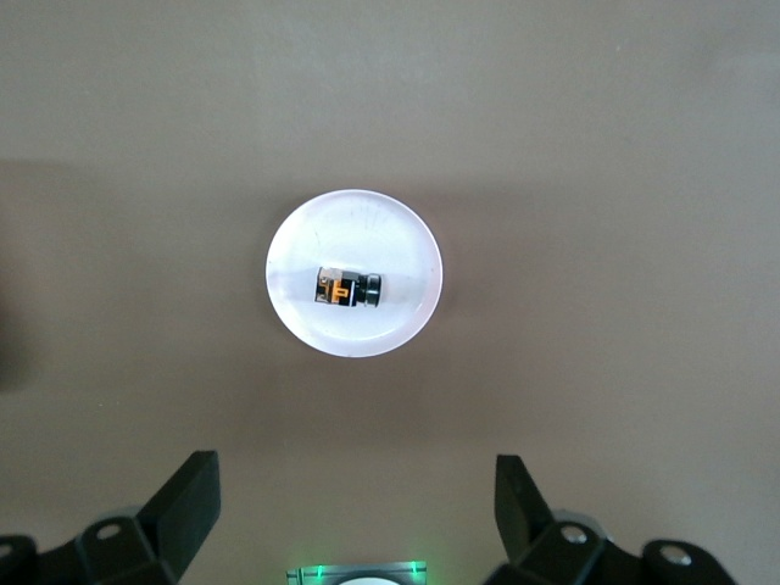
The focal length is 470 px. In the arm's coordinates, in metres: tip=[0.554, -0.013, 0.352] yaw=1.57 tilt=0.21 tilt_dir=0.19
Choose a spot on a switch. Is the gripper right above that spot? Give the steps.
Switch: pixel (347, 289)
Going straight down, the gripper lands at: (365, 245)
Error right in the image ≈ -0.018 m
Error up in the image ≈ -0.038 m
Image right, in the arm's axes = (cos(yaw), sin(yaw)) = (cos(1.57), sin(1.57)) = (0.001, 1.000)
Image up, in the arm's axes = (-sin(yaw), cos(yaw)) = (-1.000, 0.001)
Move = error right · image right + error up · image up = -0.018 · (0.001, 1.000) + (-0.038) · (-1.000, 0.001) = (0.038, -0.018) m
Target = tip + move = (0.554, -0.013) + (0.038, -0.018) = (0.592, -0.031) m
Distance to move = √(0.038² + (-0.018)²) = 0.042 m
Lined up (within 0.02 m)? 0.042 ≥ 0.02, so no
